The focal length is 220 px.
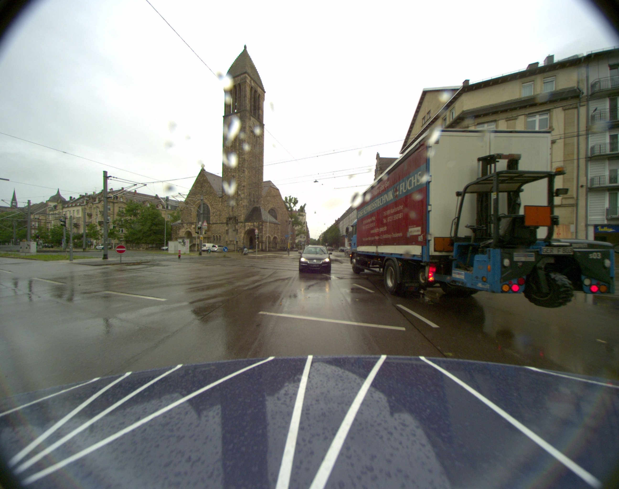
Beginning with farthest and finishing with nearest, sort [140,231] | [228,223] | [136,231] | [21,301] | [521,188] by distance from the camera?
1. [140,231]
2. [136,231]
3. [228,223]
4. [21,301]
5. [521,188]

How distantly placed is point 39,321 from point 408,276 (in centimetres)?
866

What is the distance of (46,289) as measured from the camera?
806 cm

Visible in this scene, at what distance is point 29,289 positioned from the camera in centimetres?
785

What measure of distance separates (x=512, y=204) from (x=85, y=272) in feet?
59.6

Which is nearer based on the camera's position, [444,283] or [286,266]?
[444,283]

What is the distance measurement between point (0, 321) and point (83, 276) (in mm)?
7470

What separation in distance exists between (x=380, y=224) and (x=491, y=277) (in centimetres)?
415

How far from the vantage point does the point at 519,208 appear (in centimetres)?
387

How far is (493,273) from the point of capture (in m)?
3.23

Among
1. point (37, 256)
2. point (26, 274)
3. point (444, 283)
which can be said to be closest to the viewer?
point (444, 283)

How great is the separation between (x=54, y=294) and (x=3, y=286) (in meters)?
3.74

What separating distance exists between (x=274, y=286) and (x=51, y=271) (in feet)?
44.5

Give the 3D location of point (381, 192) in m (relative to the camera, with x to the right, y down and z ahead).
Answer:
(2.34, -1.79, 7.21)

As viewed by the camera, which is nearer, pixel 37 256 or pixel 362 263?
pixel 362 263

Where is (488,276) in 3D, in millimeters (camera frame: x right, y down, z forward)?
(2729, 452, 3337)

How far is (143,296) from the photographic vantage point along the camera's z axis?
685 centimetres

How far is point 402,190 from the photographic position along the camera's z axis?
5644mm

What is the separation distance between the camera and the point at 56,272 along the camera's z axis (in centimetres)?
1175

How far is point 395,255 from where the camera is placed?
239 inches

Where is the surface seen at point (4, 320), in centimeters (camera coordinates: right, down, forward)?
(-684, 164, 485)

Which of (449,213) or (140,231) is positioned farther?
(140,231)

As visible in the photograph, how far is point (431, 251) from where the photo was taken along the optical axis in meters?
4.32
